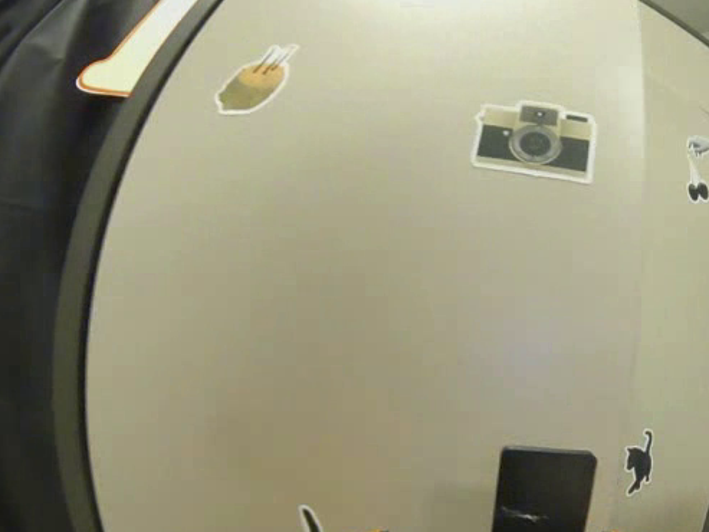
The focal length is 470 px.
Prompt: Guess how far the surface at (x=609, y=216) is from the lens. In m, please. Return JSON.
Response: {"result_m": 0.153}

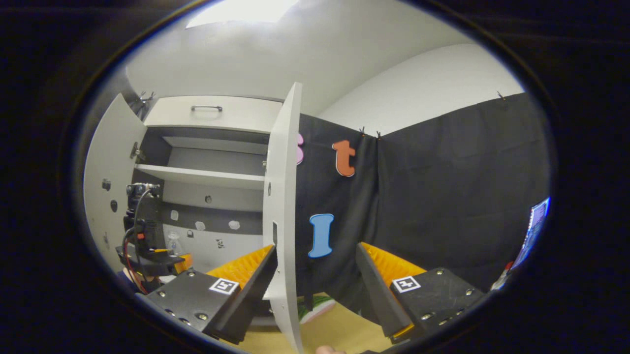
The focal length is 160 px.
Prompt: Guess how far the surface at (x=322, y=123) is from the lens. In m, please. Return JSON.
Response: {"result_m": 1.033}

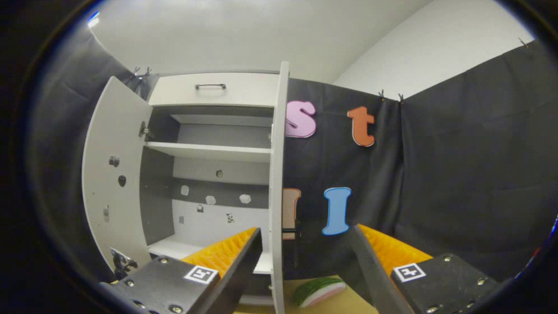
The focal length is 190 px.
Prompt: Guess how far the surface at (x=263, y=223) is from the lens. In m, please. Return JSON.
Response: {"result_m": 0.814}

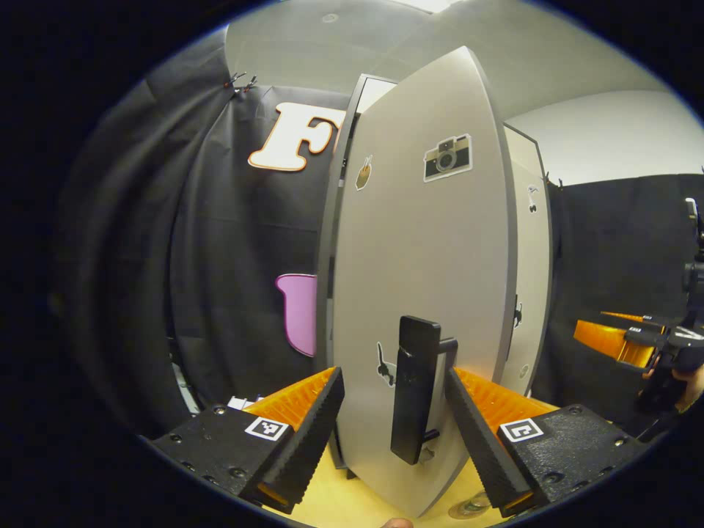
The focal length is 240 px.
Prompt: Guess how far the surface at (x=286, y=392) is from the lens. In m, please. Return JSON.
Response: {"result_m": 0.103}

